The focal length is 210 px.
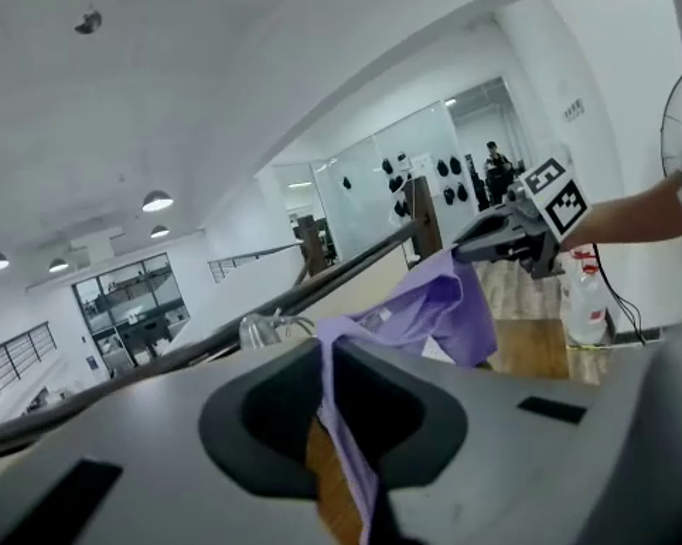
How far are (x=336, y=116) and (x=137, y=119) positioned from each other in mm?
3290

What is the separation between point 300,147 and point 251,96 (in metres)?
1.861

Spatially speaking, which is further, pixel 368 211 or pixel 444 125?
pixel 368 211

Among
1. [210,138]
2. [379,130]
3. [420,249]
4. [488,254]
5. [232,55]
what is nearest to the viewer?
[488,254]

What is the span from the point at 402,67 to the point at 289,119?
2208mm

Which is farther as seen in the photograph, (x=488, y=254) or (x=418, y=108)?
(x=418, y=108)

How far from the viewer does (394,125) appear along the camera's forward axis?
114.30 inches

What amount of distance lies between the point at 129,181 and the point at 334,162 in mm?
4007

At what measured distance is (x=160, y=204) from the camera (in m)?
2.750

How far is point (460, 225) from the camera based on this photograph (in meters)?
2.983

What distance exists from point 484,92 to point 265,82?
3034 millimetres

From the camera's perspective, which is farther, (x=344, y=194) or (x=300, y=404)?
(x=344, y=194)

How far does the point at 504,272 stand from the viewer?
2.268 m

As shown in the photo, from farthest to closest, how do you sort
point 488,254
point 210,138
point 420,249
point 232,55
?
point 210,138, point 232,55, point 420,249, point 488,254

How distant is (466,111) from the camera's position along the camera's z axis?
2681mm

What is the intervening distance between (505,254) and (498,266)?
281.8cm

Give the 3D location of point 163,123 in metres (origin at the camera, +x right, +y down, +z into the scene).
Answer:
(-2.626, -2.106, 2.038)

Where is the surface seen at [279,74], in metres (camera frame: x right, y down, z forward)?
(-0.570, -1.892, 1.458)

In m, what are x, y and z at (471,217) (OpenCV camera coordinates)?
(1.947, -0.752, 2.844)

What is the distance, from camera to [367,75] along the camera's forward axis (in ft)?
3.883

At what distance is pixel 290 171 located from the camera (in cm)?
365.0

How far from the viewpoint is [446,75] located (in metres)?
2.049

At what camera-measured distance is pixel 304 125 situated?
1.798 metres
